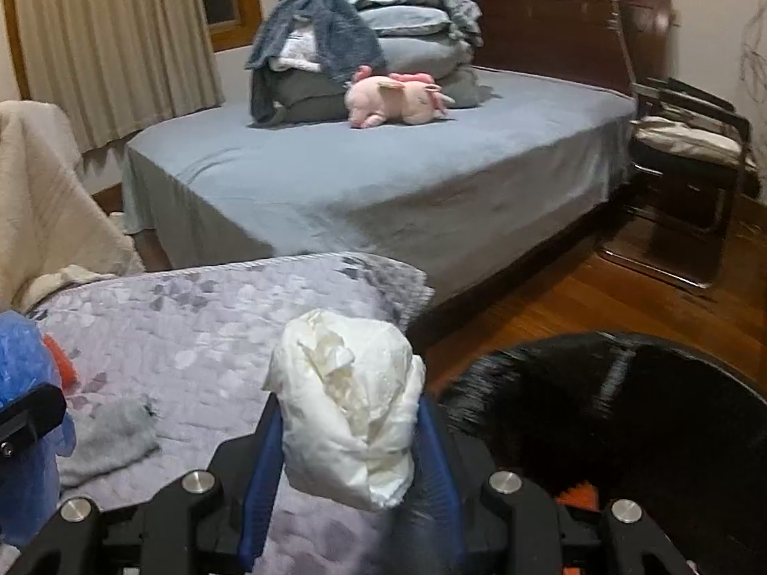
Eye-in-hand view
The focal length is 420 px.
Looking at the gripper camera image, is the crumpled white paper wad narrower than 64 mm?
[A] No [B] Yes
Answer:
B
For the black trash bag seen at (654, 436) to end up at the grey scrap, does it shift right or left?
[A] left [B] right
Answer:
A
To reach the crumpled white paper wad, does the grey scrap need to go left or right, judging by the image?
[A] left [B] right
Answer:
B
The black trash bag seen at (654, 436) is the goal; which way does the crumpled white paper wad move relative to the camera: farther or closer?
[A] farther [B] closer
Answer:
A
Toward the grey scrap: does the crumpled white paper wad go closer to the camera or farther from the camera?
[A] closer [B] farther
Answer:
B
